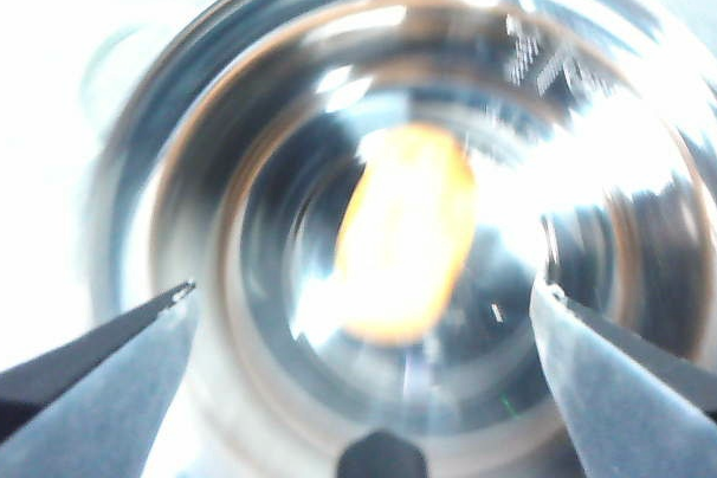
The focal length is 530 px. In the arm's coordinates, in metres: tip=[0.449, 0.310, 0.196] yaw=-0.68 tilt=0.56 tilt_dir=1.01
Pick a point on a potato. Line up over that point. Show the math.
Potato: at (404, 236)
Where the gripper would land: (389, 295)
Offset right in the image ≈ 0.006 m
Offset up in the image ≈ 0.026 m
Image right, in the arm's axes = (cos(yaw), sin(yaw)) = (cos(-0.68), sin(-0.68)) = (0.778, -0.629)
Image up, in the arm's axes = (-sin(yaw), cos(yaw)) = (0.629, 0.778)
Move = offset right × image right + offset up × image up = 0.006 × (0.778, -0.629) + 0.026 × (0.629, 0.778) = (0.021, 0.016) m
New position = tip + move = (0.449, 0.310) + (0.021, 0.016) = (0.470, 0.326) m
Distance to move = √(0.021² + 0.016²) = 0.026 m
Lined up already (within 0.02 m)? 0.026 ≥ 0.02, so no
